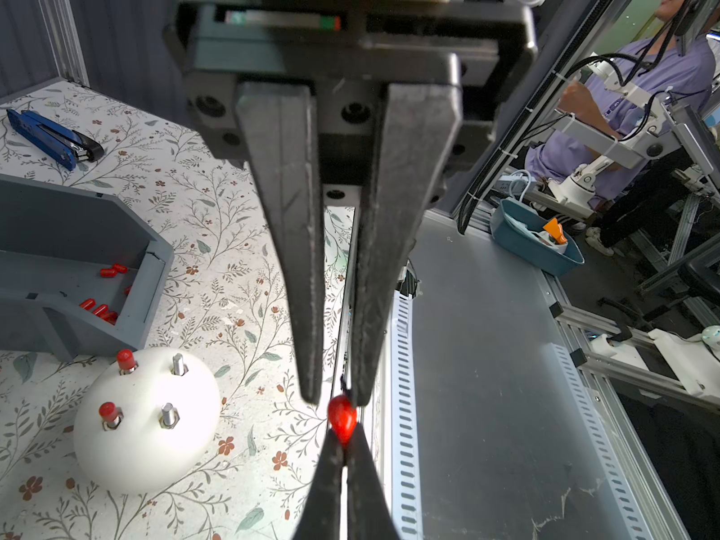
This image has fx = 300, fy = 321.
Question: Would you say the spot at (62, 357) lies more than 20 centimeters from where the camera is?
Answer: yep

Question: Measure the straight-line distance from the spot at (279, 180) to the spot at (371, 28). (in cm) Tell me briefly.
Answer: About 4.4 centimeters.

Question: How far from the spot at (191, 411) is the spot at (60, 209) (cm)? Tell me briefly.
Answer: ~29.5 centimeters

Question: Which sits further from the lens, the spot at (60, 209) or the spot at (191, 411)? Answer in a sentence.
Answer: It's the spot at (60, 209).

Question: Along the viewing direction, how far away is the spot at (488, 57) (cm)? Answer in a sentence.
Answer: The camera is 7.9 centimeters from the spot at (488, 57).

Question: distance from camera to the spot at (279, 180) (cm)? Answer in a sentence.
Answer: Its depth is about 7.2 centimeters.

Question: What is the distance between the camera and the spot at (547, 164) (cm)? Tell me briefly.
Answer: Roughly 124.6 centimeters.

